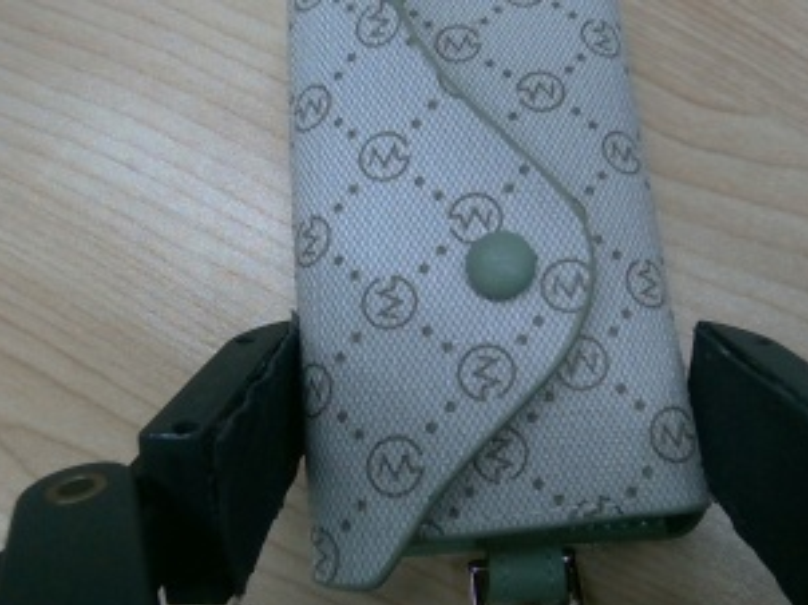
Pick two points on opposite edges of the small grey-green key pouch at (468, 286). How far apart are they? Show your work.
Physical span ≈ 5.4 cm
Endpoints: (301, 296), (661, 275)
Apparent span = √((661 - 301)² + (296 - 275)²) = 361 px
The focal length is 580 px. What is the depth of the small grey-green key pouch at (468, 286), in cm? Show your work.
Depth = focal length · physical span / apparent span = 580 · 5.4 / 361 = 8.7 cm
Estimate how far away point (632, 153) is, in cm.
10.0
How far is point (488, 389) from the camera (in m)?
0.077
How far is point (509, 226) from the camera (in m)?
0.081
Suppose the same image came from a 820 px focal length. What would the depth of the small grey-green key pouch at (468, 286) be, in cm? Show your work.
Depth = focal length · physical span / apparent span = 820 · 5.4 / 361 = 12.3 cm
